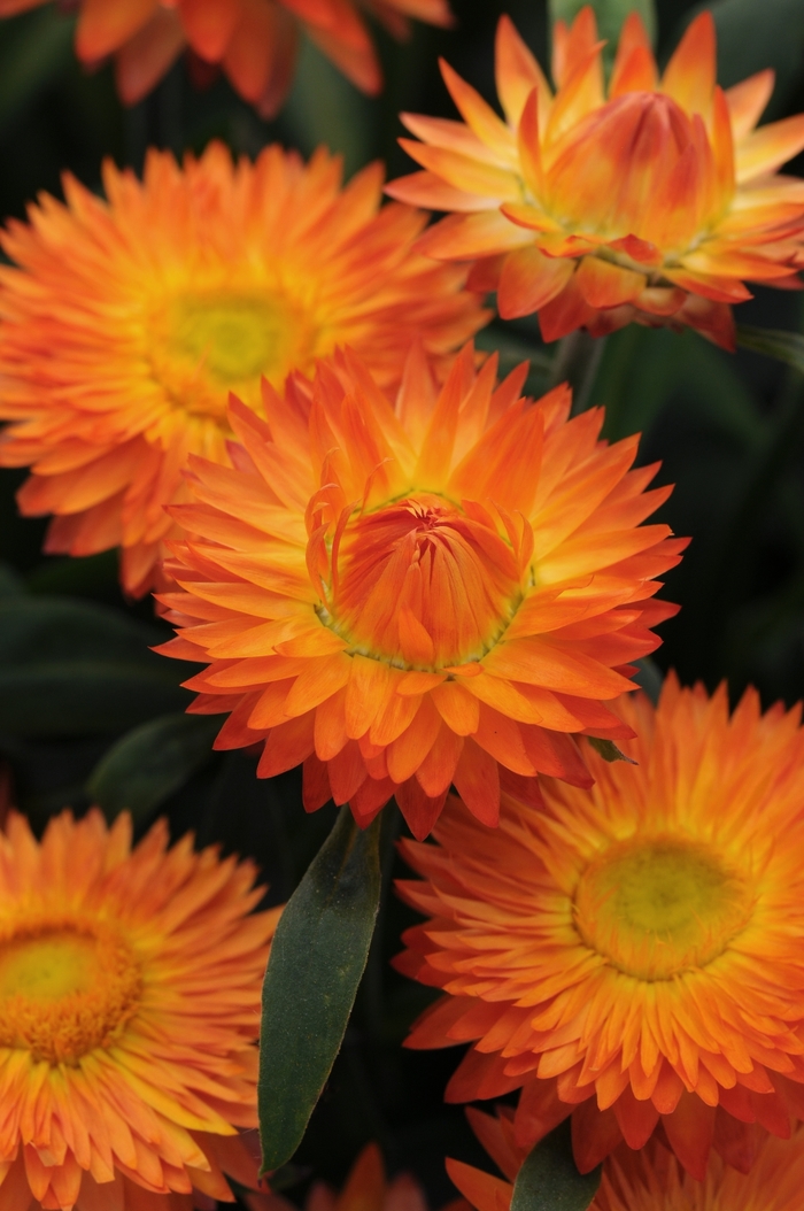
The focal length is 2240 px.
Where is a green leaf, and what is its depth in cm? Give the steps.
Pixel: (316, 982)
Opposite edges: (265, 1171), (349, 811)
Span in the image = √((349 − 265)² + (1171 − 811)²) = 370 px
Actual span ≈ 4.0 cm
Depth = focal length × actual span ÷ span in the image = 2240 × 4.0 ÷ 370 = 24.2 cm
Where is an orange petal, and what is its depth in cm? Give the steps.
Pixel: (465, 172)
Opposite edges: (400, 144), (519, 194)
Span in the image = √((519 − 400)² + (194 − 144)²) = 129 px
Actual span ≈ 1.7 cm
Depth = focal length × actual span ÷ span in the image = 2240 × 1.7 ÷ 129 = 29.5 cm
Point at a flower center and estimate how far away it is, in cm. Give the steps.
Pixel: (423, 583)
Opposite edges: (333, 580), (519, 587)
Span in the image = √((519 − 333)² + (587 − 580)²) = 186 px
Actual span ≈ 2.0 cm
Depth = focal length × actual span ÷ span in the image = 2240 × 2.0 ÷ 186 = 24.1 cm
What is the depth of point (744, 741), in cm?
26.9
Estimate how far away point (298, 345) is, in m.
0.308
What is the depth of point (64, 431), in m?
0.290
